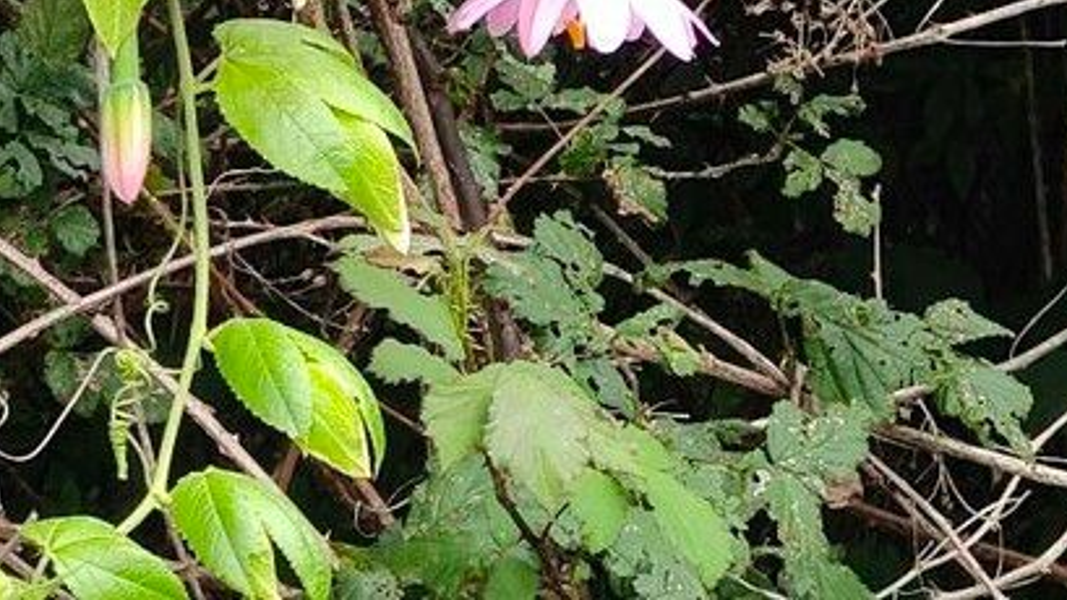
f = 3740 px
need distance the green stem at pixel (183, 45) to the serrated leaf at pixel (314, 116)
Don't use digits.
=> Seven centimetres.
how far away is the green stem at pixel (183, 45) from the camera in this shot
Don't use digits.
=> One hundred thirty-eight centimetres.
What's the depth to the serrated leaf at pixel (314, 116)? Don't use digits.
=> One hundred thirty-five centimetres.
What's the camera's distance to point (335, 157)? Don't use digits.
=> One hundred thirty-five centimetres.
Let me know the depth of point (512, 272). Don't use digits.
=> Two hundred fourteen centimetres.
